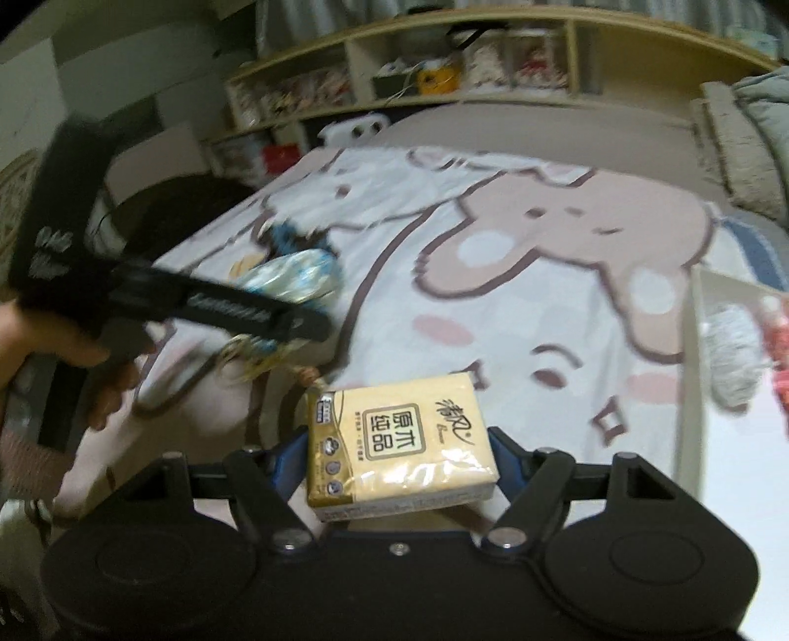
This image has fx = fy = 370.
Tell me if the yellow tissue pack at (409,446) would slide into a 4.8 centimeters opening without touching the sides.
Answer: no
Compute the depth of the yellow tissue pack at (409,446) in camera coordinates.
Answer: around 11.7 centimeters
